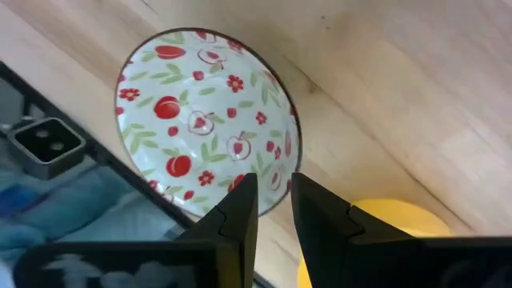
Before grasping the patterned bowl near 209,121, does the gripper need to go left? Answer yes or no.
yes
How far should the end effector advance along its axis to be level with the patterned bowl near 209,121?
around 0.098 meters
